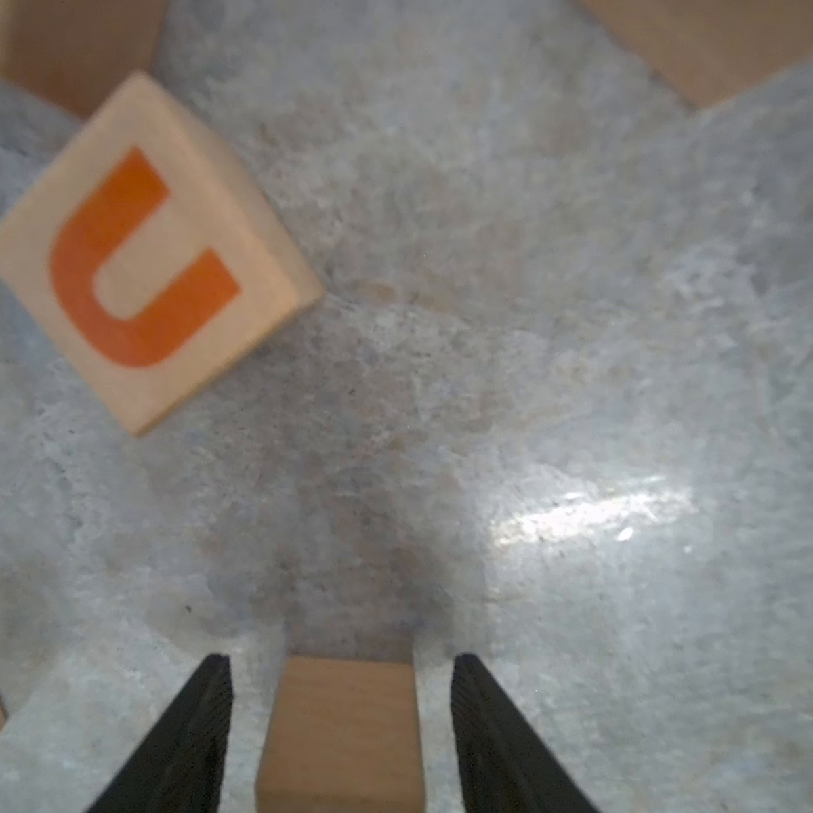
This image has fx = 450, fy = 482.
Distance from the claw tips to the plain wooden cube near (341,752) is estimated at 14 millimetres.
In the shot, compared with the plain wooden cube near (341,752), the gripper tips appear higher.
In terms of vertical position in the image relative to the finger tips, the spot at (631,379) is further up.
